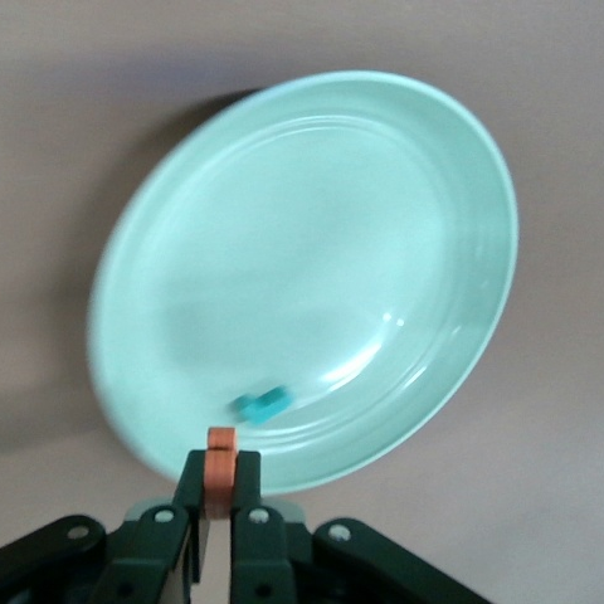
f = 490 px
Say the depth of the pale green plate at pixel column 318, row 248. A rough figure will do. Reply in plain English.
Somewhere near 217 mm.
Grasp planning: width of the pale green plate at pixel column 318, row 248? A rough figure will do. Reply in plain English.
It's about 192 mm across.
